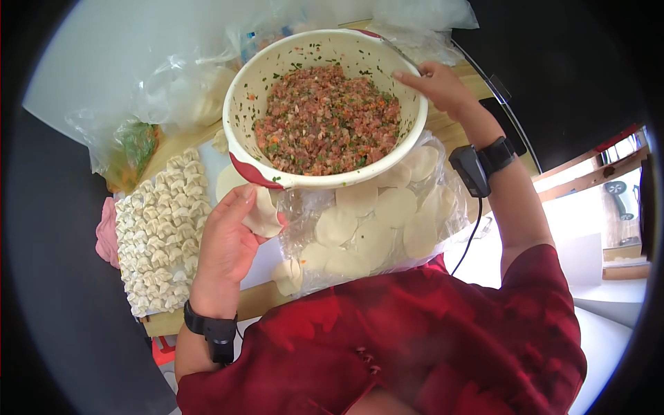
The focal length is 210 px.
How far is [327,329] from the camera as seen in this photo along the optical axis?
8.20 inches

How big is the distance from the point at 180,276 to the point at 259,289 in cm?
16.7

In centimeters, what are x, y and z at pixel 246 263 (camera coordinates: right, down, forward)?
(-10.4, 6.8, 24.1)

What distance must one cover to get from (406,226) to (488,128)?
0.201 meters

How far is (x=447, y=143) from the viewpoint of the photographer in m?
0.359

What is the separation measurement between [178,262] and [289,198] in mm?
260

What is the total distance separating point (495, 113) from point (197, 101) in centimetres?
65.6

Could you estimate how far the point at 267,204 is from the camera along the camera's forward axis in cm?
23.0

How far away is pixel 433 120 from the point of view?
369mm

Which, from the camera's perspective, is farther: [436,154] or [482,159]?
[436,154]

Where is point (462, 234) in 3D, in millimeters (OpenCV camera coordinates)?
(230, 46, 320)

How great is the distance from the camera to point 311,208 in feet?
1.155

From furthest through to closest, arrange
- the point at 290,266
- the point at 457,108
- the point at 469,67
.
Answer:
the point at 469,67, the point at 290,266, the point at 457,108

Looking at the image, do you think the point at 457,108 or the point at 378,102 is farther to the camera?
the point at 378,102

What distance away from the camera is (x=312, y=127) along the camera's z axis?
0.352 meters

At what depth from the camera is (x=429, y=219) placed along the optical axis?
330 millimetres

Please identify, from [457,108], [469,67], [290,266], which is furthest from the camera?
[469,67]

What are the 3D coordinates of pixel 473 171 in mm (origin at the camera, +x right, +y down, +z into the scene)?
(179, -45, 222)

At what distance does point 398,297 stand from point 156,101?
1.700 feet

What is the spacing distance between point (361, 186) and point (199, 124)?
37.8 centimetres

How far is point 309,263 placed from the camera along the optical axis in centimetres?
34.2

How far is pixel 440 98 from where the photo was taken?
9.07 inches

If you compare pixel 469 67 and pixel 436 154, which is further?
pixel 469 67
